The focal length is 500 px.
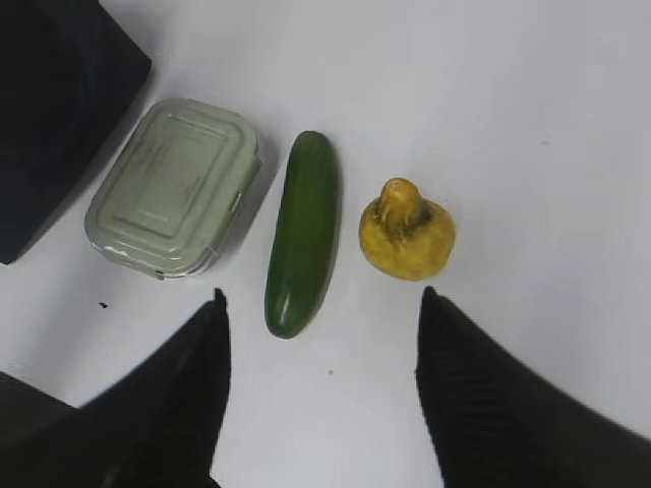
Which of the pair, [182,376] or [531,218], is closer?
[182,376]

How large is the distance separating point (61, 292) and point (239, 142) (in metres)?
0.20

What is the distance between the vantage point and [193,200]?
0.38 metres

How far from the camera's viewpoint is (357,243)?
0.42m

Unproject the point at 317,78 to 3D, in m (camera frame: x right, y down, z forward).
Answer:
(-0.010, -0.144, 0.488)

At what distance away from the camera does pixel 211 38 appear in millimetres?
515

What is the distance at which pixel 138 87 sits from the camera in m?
0.48

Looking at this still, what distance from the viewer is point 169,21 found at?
526 mm

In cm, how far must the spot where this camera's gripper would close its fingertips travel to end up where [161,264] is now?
27.3

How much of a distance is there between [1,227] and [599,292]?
475mm

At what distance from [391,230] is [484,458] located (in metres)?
0.28

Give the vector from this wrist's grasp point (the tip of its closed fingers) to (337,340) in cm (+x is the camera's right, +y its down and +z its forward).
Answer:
(0.9, 6.5, 27.4)

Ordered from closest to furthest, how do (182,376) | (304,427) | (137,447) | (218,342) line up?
(137,447) < (182,376) < (218,342) < (304,427)

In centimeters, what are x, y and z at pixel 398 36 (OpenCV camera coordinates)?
(7.0, -19.0, 50.1)

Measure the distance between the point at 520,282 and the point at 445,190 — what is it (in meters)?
0.10

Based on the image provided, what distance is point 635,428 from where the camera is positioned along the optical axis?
14.08 inches

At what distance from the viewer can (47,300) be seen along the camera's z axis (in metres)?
0.42

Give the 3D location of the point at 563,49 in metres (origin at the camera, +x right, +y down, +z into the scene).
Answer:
(0.225, -0.169, 0.482)

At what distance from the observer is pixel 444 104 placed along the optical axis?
1.536 feet

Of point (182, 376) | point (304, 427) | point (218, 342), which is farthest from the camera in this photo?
point (304, 427)

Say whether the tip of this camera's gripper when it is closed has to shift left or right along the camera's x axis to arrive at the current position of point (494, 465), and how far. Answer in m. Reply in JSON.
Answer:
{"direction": "right", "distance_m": 0.026}

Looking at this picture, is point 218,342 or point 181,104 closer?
point 218,342

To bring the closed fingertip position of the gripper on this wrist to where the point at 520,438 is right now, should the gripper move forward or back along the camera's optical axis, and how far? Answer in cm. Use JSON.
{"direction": "back", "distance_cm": 5.5}

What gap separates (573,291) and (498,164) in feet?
0.40

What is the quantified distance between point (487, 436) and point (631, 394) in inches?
14.20

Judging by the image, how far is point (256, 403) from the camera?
382 mm

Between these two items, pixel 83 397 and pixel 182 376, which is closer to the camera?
pixel 182 376
